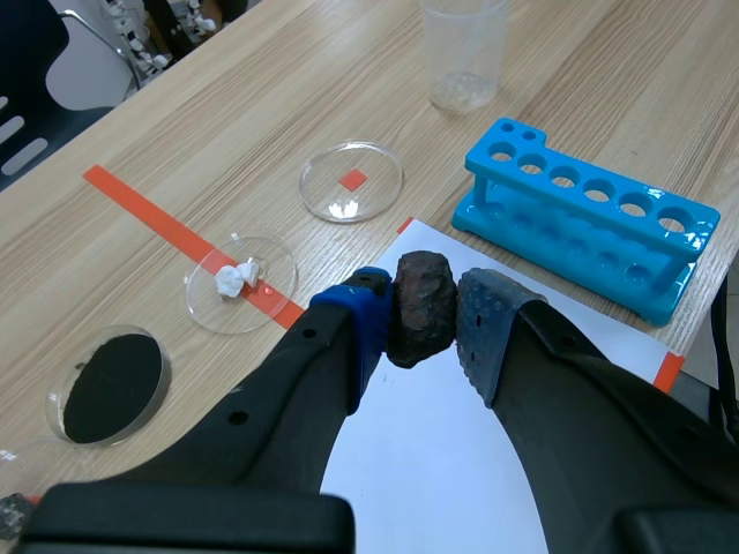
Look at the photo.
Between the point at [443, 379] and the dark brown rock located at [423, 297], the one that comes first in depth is the dark brown rock located at [423, 297].
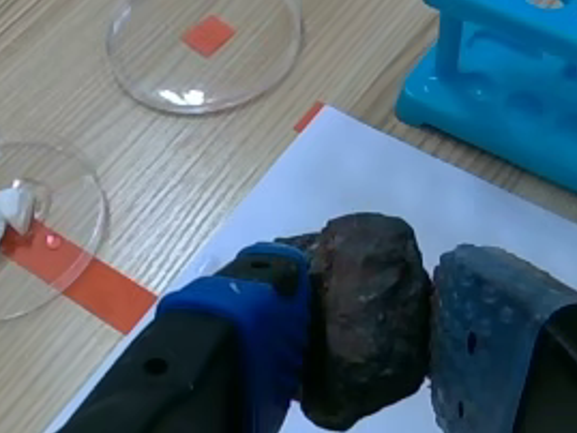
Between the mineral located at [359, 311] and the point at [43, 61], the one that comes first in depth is the mineral located at [359, 311].
